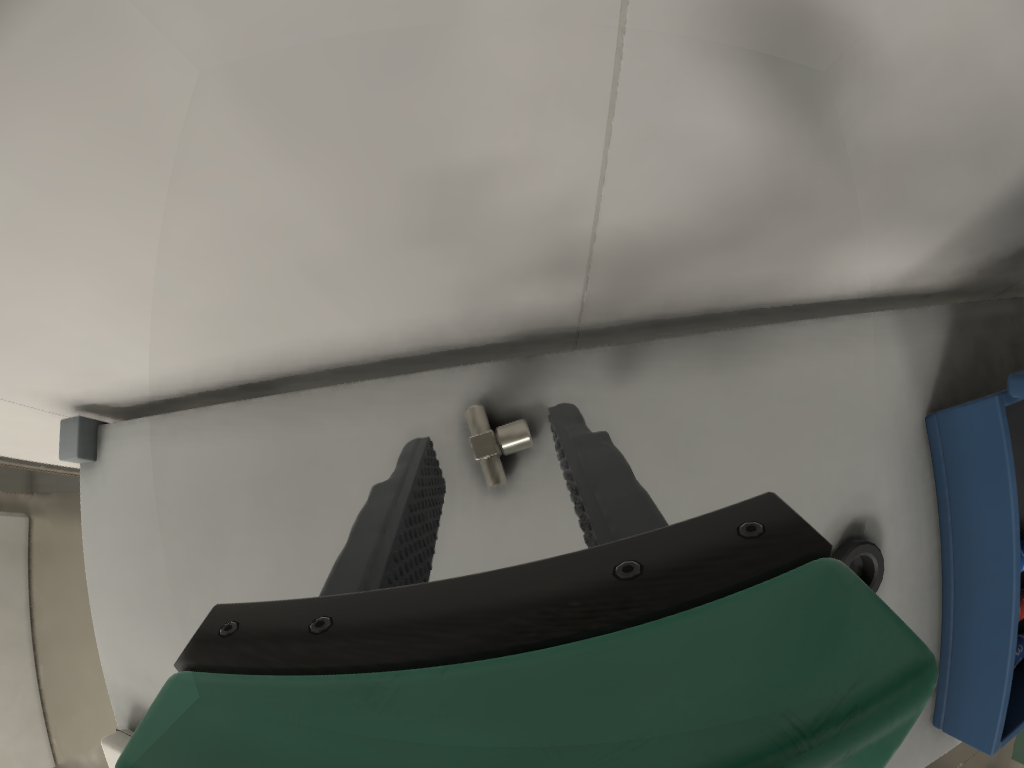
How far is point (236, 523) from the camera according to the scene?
22.6 centimetres

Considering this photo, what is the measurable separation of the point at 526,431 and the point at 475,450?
25 mm

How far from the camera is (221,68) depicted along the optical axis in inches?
2.52

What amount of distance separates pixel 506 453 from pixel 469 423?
0.90 inches

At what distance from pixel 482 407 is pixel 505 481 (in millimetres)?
37

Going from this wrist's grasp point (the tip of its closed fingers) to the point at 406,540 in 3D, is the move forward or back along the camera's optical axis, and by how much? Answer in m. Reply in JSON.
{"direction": "back", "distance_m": 0.066}

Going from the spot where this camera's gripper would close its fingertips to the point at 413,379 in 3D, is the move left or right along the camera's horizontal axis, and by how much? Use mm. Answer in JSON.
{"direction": "left", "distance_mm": 45}

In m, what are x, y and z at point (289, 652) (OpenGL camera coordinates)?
(-0.035, -0.042, -0.059)

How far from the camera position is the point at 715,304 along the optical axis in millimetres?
233

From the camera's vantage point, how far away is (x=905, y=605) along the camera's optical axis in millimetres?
183

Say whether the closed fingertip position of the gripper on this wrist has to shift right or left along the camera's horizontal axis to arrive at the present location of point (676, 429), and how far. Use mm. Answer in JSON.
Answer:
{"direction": "right", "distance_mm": 89}

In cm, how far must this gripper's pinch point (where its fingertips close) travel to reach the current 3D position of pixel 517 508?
4.9

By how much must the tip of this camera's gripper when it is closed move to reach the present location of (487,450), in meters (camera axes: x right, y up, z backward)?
(-0.005, -0.005, -0.029)

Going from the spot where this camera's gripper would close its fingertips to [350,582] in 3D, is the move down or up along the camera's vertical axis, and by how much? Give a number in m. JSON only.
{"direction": "down", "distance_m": 0.018}

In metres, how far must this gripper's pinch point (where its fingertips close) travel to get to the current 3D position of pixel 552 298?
0.072

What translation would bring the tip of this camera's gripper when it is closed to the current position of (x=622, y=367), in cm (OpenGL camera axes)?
(6.3, 3.4, -4.6)

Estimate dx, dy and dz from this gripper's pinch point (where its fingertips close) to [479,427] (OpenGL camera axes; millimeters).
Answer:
(-9, 5, -33)

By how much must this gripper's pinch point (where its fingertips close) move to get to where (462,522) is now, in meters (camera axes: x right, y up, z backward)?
(-0.018, -0.042, -0.034)

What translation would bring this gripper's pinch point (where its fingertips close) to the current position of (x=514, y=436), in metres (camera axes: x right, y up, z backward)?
(0.008, 0.002, -0.028)

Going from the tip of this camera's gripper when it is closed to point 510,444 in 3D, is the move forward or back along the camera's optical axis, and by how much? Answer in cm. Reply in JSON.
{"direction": "forward", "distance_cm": 2.9}
